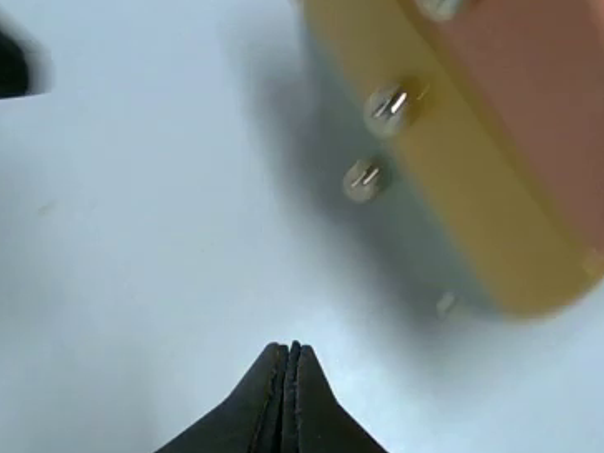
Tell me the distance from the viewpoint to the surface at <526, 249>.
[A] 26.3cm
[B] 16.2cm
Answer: A
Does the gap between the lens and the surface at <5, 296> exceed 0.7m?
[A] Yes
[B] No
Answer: B
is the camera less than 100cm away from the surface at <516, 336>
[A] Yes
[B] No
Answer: A
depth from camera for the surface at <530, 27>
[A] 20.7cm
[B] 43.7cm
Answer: A
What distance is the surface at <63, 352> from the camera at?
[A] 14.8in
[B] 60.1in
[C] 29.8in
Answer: A
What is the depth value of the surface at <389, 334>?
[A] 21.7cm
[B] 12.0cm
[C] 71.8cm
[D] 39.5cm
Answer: D
